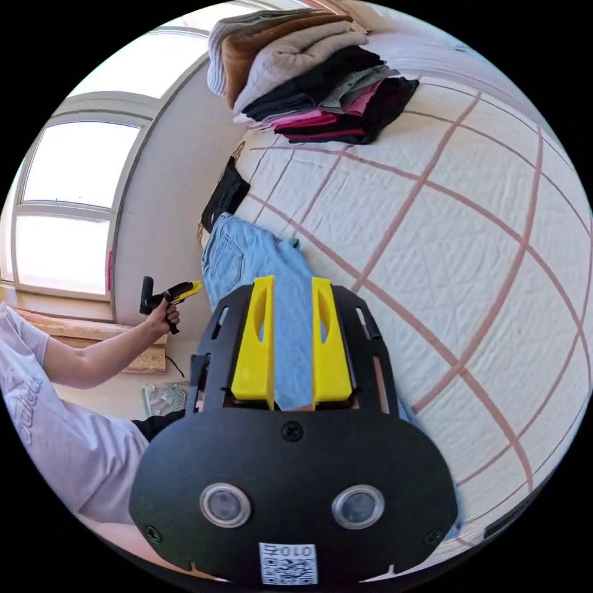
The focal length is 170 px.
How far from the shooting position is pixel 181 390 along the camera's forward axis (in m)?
1.226

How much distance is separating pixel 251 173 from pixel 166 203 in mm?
784

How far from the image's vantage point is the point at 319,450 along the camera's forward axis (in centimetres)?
4.0

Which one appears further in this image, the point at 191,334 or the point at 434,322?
the point at 191,334

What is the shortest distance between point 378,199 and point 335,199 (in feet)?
0.333

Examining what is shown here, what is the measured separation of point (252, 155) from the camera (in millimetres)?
675

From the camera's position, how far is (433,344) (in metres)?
0.211

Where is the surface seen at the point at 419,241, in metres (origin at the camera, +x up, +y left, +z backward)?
(0.104, -0.202, -0.234)

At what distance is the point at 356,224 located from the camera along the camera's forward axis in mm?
312

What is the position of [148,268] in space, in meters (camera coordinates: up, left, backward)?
(0.291, 1.226, -1.085)

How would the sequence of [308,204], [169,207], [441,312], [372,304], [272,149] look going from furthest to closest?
[169,207], [272,149], [308,204], [372,304], [441,312]

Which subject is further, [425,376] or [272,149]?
[272,149]

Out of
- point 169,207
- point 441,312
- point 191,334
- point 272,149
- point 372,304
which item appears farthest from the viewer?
point 191,334

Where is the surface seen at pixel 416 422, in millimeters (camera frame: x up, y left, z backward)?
(-196, -197, -205)

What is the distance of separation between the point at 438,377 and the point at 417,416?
0.242ft

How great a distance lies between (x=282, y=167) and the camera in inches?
19.36

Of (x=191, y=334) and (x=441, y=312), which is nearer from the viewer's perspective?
(x=441, y=312)

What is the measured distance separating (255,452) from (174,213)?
1.478m

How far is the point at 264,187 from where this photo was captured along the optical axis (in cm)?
55.0

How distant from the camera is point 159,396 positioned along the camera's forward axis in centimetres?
105.5

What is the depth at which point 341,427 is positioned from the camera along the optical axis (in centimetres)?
4.6

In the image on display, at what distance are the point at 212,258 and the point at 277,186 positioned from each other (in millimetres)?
370

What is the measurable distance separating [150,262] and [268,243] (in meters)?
1.296
